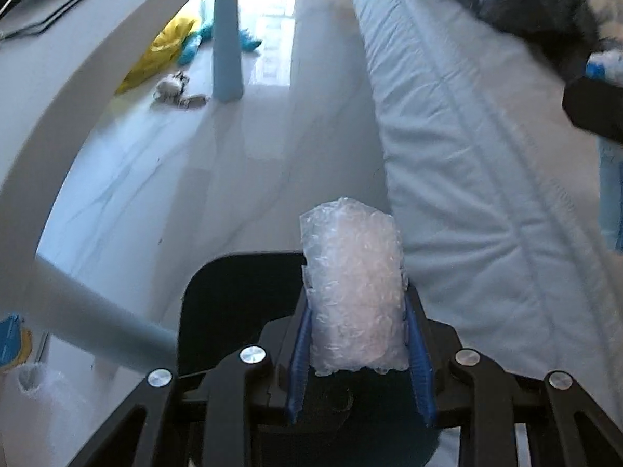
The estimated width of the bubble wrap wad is 35mm.
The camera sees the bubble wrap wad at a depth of 103mm.
